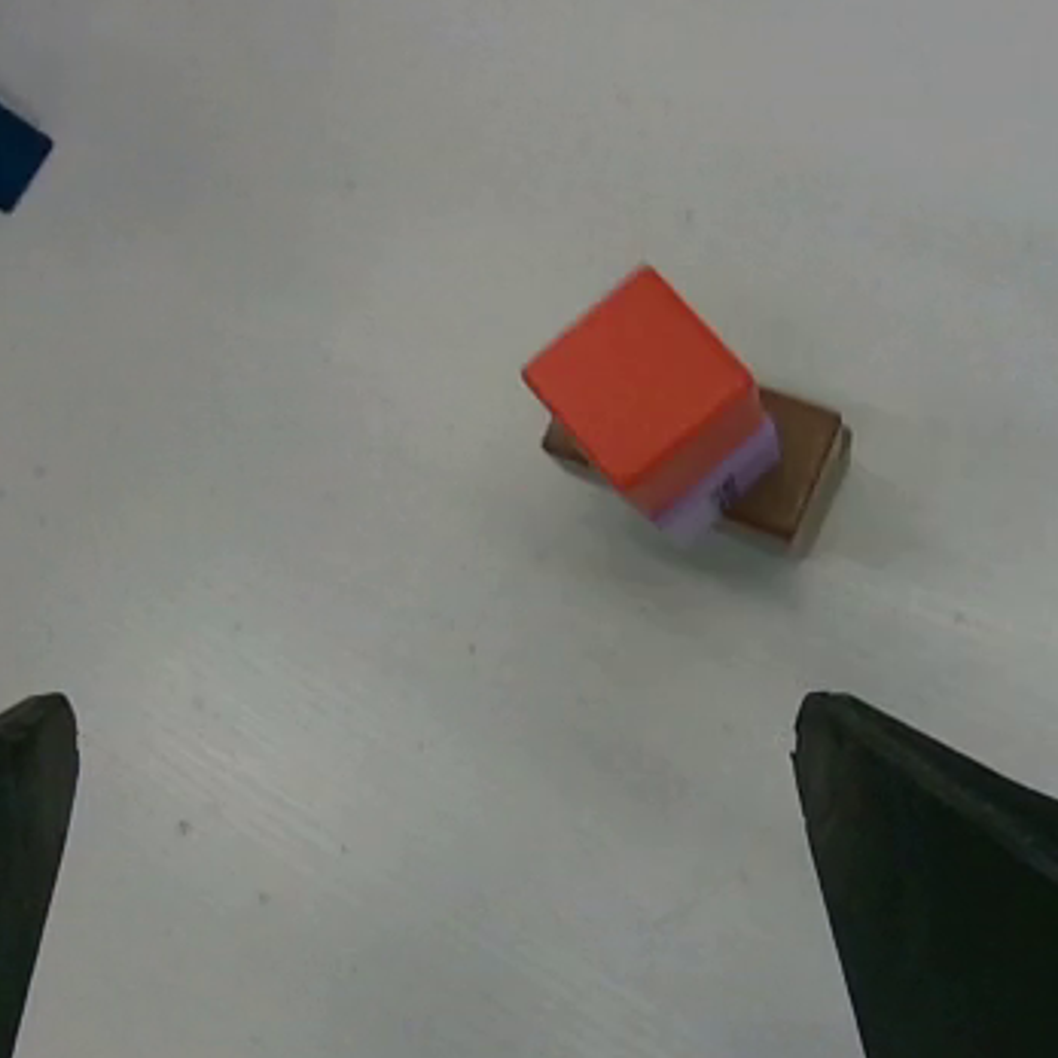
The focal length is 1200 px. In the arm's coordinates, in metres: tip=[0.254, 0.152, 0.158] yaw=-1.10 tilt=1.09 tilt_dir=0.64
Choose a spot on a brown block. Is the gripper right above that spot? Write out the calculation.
Brown block: at (779, 516)
Where the gripper would land: (651, 739)
Error right in the picture ≈ 0.037 m
Error up in the picture ≈ 0.043 m
Picture right, in the arm's axes = (cos(yaw), sin(yaw)) = (cos(-1.10), sin(-1.10)) = (0.454, -0.891)
Picture up, in the arm's axes = (-sin(yaw), cos(yaw)) = (0.891, 0.454)
Move = error right * picture right + error up * picture up = 0.037 * (0.454, -0.891) + 0.043 * (0.891, 0.454) = (0.055, -0.013) m
Target = tip + move = (0.254, 0.152) + (0.055, -0.013) = (0.309, 0.139) m
Distance to move = sqrt(0.055^2 + (-0.013)^2) = 0.057 m
Lined up (within 0.02 m)? 0.057 >= 0.02, so no
